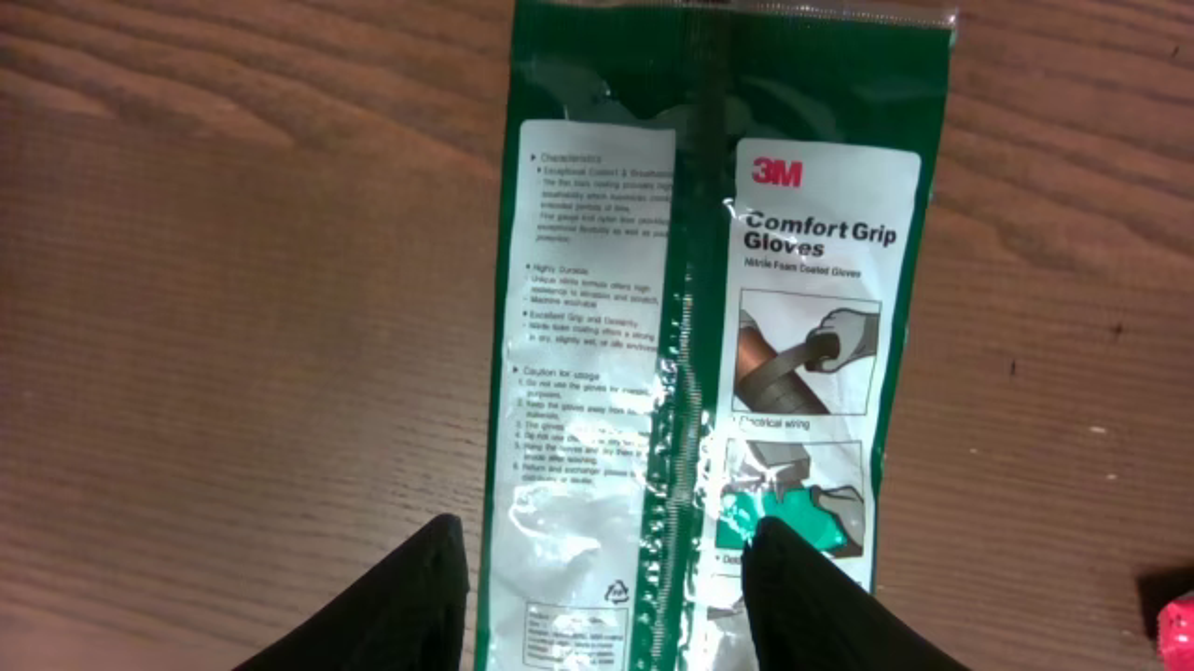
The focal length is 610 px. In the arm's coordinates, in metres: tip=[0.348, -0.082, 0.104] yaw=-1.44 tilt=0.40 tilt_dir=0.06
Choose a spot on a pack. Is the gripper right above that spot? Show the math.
Pack: pixel (722, 127)
Spot straight below the gripper: (589, 423)
Gap right in the image ≈ 0.040 m
Gap up in the image ≈ 0.093 m
Image right, in the arm's axes = (cos(yaw), sin(yaw)) = (cos(-1.44), sin(-1.44)) = (0.130, -0.991)
Image up, in the arm's axes = (-sin(yaw), cos(yaw)) = (0.991, 0.130)
Move = gap right · image right + gap up · image up = 0.040 · (0.130, -0.991) + 0.093 · (0.991, 0.130) = (0.097, -0.028) m
Target = tip + move = (0.348, -0.082) + (0.097, -0.028) = (0.445, -0.110) m
Length of the move = √(0.097² + (-0.028)²) = 0.101 m
Lined up (within 0.02 m)? 0.101 ≥ 0.02, so no
